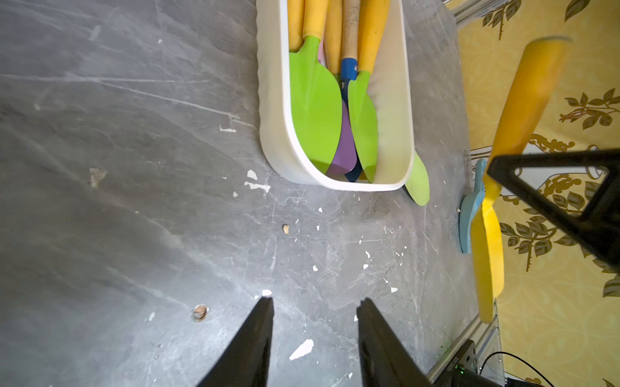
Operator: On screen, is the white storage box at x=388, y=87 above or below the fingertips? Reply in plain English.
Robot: In the image, the white storage box at x=388, y=87 is above the fingertips.
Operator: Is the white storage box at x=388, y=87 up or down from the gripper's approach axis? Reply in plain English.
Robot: Go up.
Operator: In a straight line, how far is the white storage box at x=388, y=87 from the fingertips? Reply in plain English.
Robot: That's about 244 millimetres.
